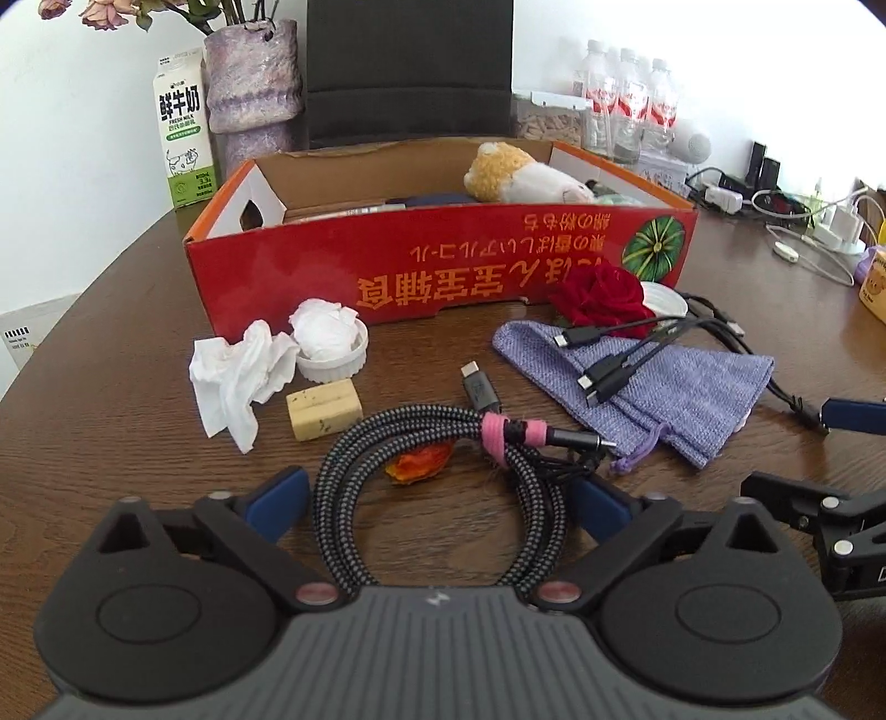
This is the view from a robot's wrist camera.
Q1. Please provide the camera-relative position of the orange petal as an (x, y, z) triple in metres, using the convention x right, y down, z forward.
A1. -0.006, 0.035, 0.153

Q2. Provide the 3D position vector of the plush toy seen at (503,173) in the camera's frame, axes x right, y down, z forward, in metres.
A2. 0.053, -0.164, 0.313

Q3. so where's the vase relative to the camera? x, y, z please, in metres, axes x right, y down, z forward.
A3. -0.227, -0.334, 0.388

